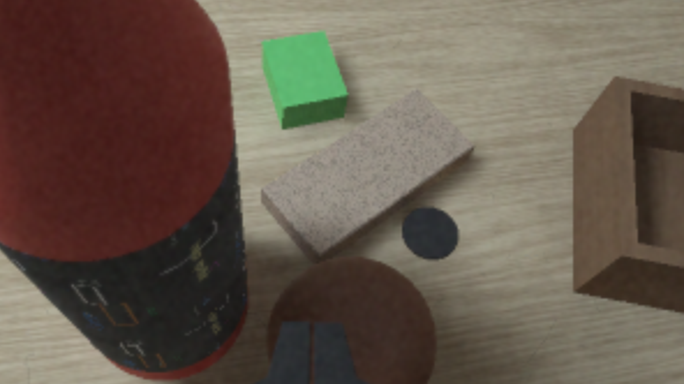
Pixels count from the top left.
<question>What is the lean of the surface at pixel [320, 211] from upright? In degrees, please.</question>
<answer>90</answer>
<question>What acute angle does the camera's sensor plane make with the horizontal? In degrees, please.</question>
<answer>29</answer>
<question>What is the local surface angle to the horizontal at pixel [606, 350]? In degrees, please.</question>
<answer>0</answer>
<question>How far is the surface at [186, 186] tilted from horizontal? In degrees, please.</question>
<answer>90</answer>
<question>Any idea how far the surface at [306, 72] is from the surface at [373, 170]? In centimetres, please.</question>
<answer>6</answer>
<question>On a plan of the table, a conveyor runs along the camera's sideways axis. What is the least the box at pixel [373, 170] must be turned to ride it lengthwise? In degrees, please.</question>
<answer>40</answer>
